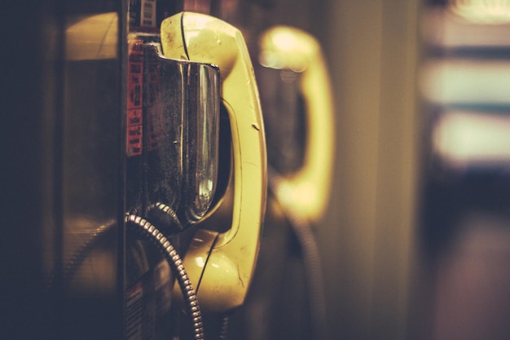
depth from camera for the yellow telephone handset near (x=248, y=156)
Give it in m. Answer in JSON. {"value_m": 0.661}
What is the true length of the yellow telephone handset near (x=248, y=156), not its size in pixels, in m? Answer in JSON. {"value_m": 0.192}
